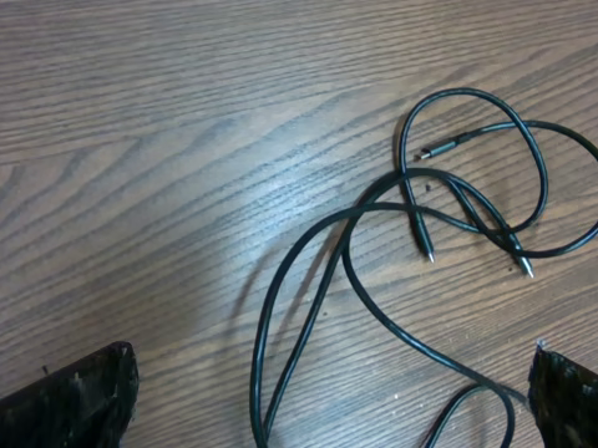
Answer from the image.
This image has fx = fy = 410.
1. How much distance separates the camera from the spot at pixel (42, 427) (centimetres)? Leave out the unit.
7.0
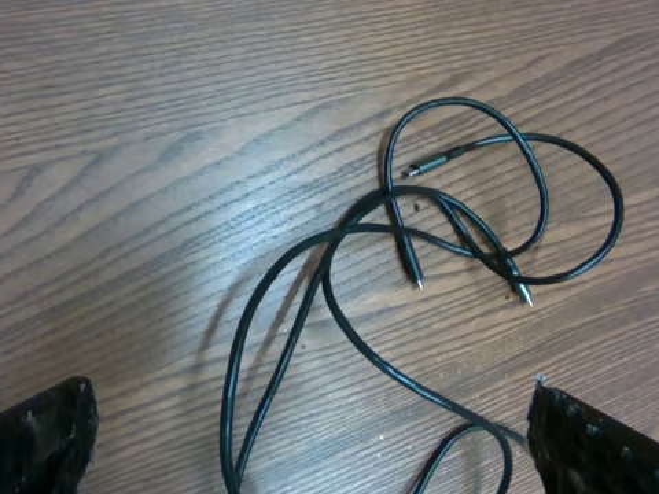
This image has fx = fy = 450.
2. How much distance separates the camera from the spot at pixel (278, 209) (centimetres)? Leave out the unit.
26.1
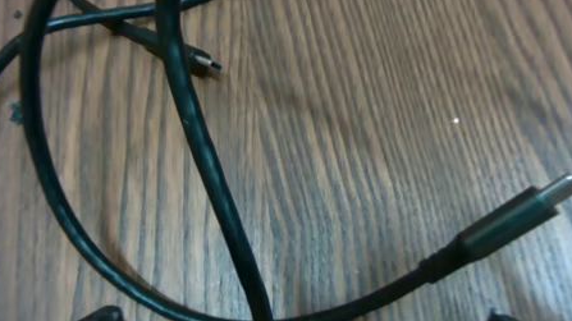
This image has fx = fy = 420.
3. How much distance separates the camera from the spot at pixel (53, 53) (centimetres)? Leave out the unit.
17.3
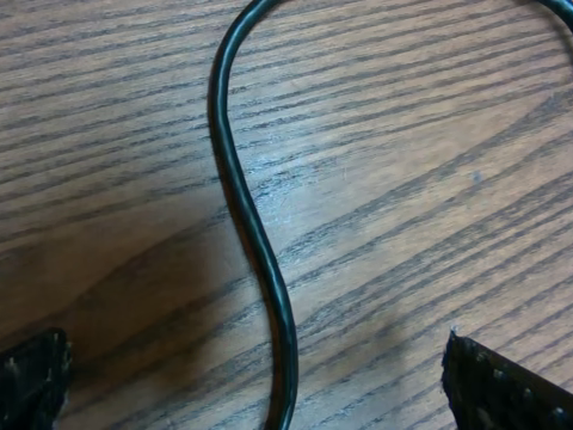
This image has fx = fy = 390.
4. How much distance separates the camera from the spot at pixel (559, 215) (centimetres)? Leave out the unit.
13.3
